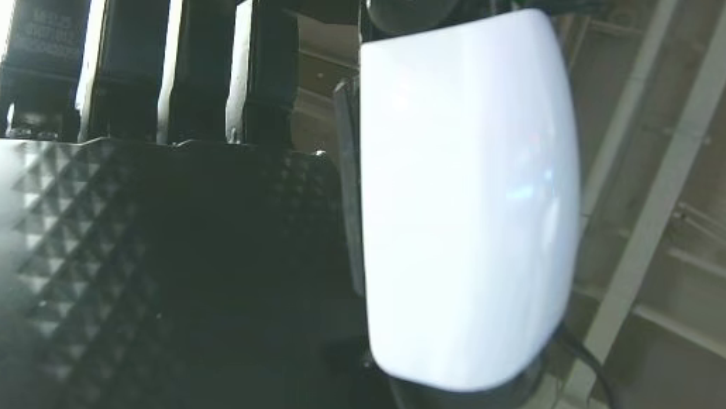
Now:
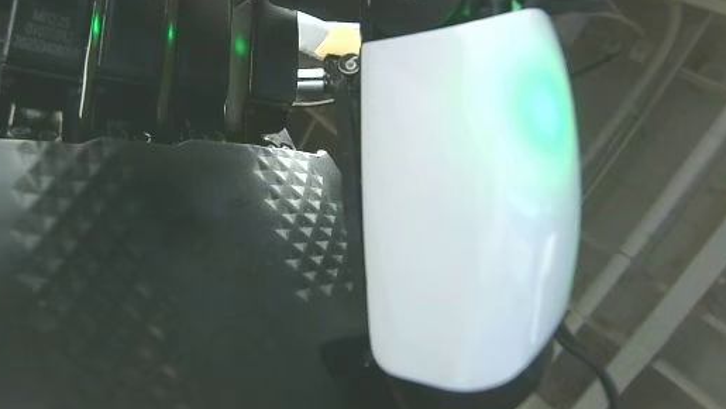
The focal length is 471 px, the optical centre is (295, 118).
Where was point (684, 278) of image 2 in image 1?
[642, 220]
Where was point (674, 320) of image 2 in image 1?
[643, 263]
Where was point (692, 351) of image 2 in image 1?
[666, 288]
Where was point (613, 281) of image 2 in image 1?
[578, 238]
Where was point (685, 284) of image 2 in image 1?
[644, 225]
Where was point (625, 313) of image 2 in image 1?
[596, 267]
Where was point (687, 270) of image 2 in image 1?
[642, 211]
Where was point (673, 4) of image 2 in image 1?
out of view
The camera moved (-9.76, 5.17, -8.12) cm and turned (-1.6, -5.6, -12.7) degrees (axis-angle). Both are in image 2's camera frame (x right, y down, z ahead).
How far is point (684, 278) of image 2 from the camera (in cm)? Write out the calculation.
Match in image 1: (642, 220)
Lens distortion: too large to triangulate
Estimated depth ≈ 199.1 cm
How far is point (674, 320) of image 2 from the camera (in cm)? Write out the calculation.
Match in image 1: (643, 263)
Lens distortion: too large to triangulate
Estimated depth ≈ 203.0 cm
